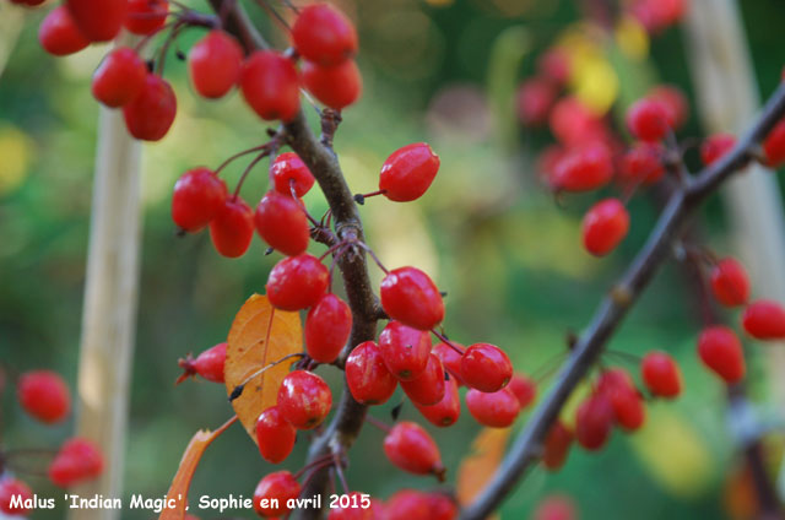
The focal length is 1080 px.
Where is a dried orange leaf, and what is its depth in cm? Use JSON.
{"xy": [256, 353], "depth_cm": 23.2}
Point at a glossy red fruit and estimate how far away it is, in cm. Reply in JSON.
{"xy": [270, 85], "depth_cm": 18.5}
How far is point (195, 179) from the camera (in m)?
0.208
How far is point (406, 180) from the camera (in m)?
0.227
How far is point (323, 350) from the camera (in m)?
0.209
